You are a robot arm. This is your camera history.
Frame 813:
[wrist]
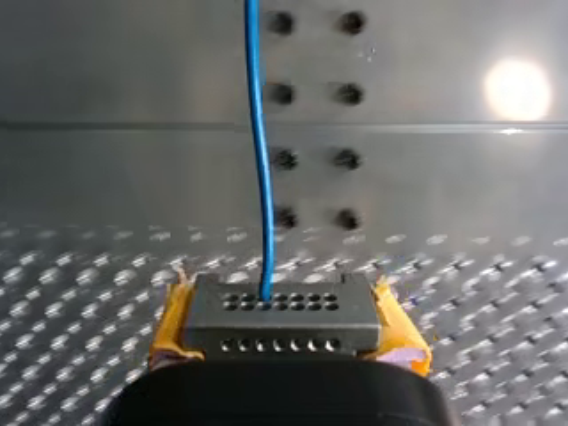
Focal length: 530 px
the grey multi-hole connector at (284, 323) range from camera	11.0 cm
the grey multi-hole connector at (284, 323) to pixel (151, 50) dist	17.8 cm
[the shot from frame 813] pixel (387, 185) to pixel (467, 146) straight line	4.0 cm
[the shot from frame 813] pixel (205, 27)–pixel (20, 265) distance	15.7 cm
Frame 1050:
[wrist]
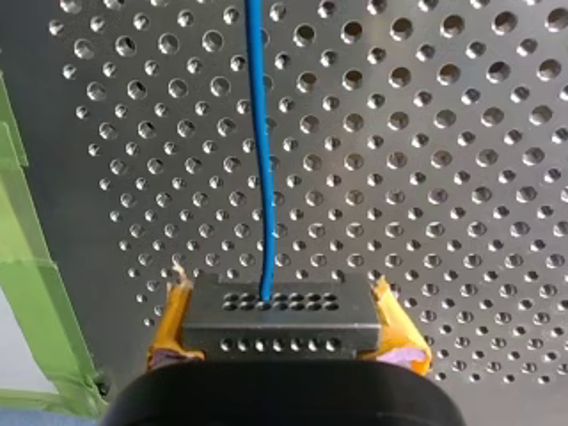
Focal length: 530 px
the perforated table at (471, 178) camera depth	25.8 cm
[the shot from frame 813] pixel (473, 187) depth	25.8 cm
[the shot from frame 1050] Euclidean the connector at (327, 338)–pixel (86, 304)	26.2 cm
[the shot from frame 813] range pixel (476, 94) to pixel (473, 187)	4.3 cm
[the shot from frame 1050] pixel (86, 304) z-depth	33.4 cm
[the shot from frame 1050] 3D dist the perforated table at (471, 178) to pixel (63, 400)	33.5 cm
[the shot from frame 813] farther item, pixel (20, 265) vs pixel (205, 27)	pixel (20, 265)
